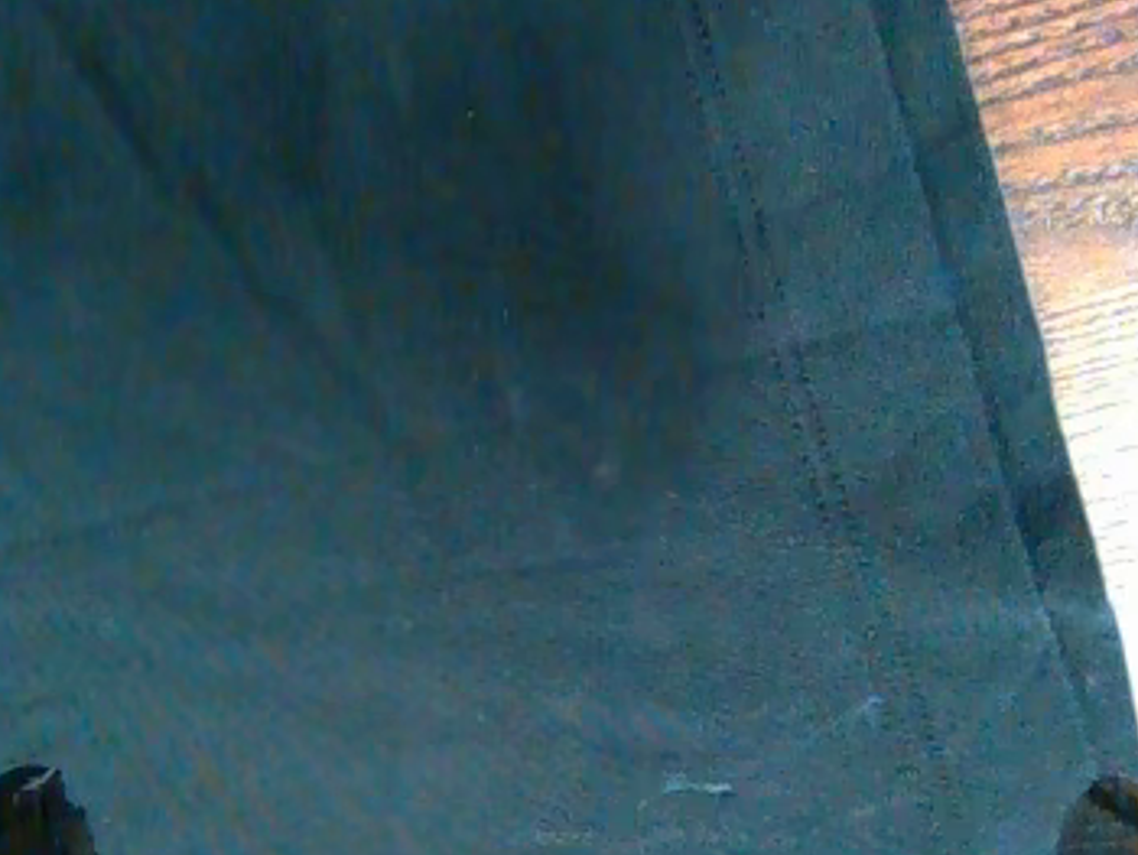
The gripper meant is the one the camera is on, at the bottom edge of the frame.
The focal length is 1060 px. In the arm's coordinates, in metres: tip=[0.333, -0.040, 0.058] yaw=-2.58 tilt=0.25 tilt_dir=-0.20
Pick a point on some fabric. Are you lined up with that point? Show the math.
Fabric: pixel (297, 359)
Where the gripper would land: (652, 567)
Offset right in the picture ≈ -0.053 m
Offset up in the picture ≈ 0.030 m
Picture right, in the arm's axes = (cos(yaw), sin(yaw)) = (cos(-2.58), sin(-2.58)) = (-0.846, -0.533)
Picture up, in the arm's axes = (-sin(yaw), cos(yaw)) = (0.533, -0.846)
Move = offset right × picture right + offset up × picture up = -0.053 × (-0.846, -0.533) + 0.030 × (0.533, -0.846) = (0.061, 0.003) m
Goal = tip + move = (0.333, -0.040) + (0.061, 0.003) = (0.394, -0.037) m
Length of the move = √(0.061² + 0.003²) = 0.061 m
Lined up (within 0.02 m)? 0.061 ≥ 0.02, so no
